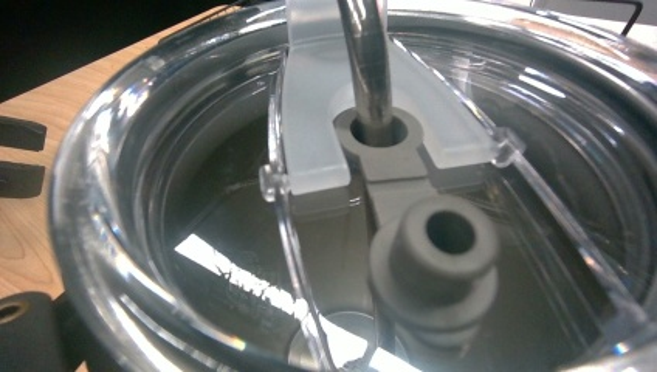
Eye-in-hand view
**How far away does the surface at column 134, row 51 sit from the point where this was shot?
(A) 110 cm (B) 51 cm**
B

**What distance is the surface at column 104, row 76 from the camera at?
(A) 71 cm (B) 45 cm**
B

**Depth reading at the surface at column 72, row 89?
(A) 43 cm (B) 23 cm (C) 13 cm (D) 80 cm**
A

**How far is the surface at column 41, row 106 from me, looking through this camera?
(A) 40 cm (B) 22 cm**
A

**Could you check if the surface at column 53, row 120 is closer to the camera than 50 cm?
(A) Yes (B) No**
A

